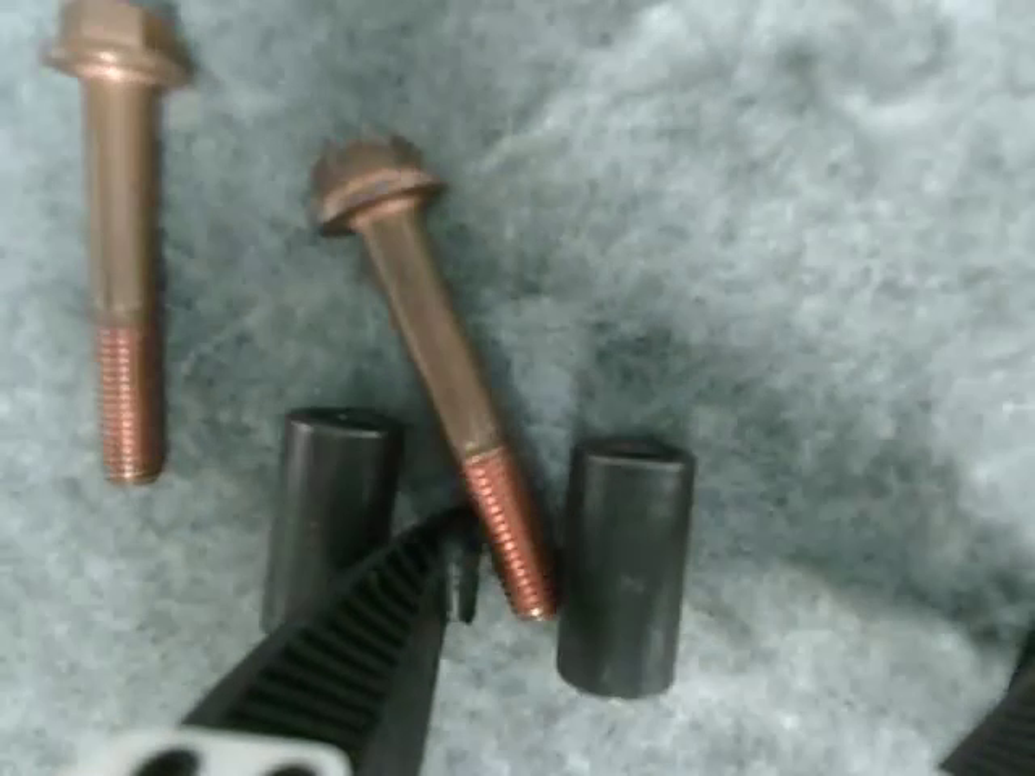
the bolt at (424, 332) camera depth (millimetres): 108
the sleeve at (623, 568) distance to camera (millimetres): 103
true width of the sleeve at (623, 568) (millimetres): 18
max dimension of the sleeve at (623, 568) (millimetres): 38
